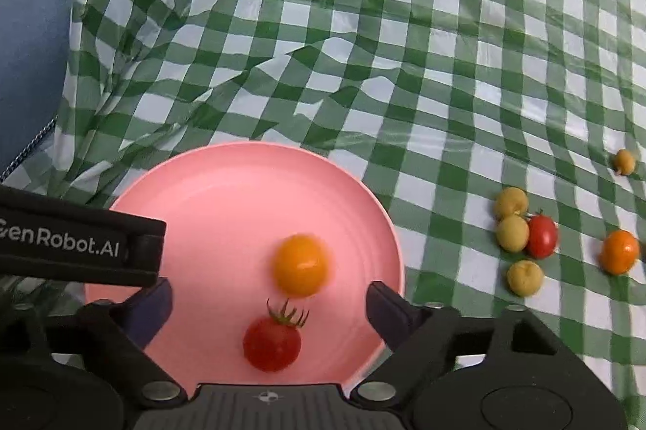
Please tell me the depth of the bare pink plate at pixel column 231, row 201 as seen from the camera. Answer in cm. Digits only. 27
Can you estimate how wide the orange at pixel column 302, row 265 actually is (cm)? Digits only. 4
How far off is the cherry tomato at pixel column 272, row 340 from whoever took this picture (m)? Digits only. 0.18
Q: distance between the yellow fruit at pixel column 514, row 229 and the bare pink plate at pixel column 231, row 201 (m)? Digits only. 0.22
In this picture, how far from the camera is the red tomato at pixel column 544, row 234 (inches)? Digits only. 9
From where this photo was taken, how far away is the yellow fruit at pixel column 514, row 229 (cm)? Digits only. 23
